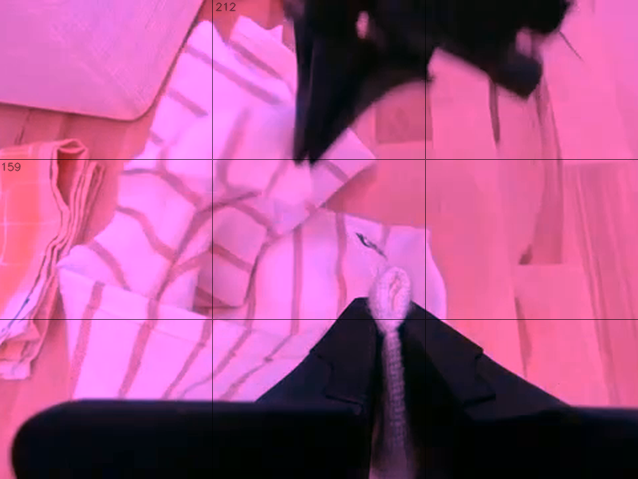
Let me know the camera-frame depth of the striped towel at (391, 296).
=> 9.6 cm
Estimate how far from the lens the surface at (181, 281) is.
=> 24.8 cm
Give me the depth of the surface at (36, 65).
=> 34.4 cm
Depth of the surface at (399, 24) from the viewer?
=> 18.7 cm
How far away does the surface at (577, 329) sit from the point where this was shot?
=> 25.5 cm
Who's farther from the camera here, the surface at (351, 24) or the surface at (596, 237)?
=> the surface at (596, 237)
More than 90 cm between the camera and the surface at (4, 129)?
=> no
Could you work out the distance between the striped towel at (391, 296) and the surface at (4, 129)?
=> 49.4 cm
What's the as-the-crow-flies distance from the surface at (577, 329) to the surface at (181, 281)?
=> 23.8 cm
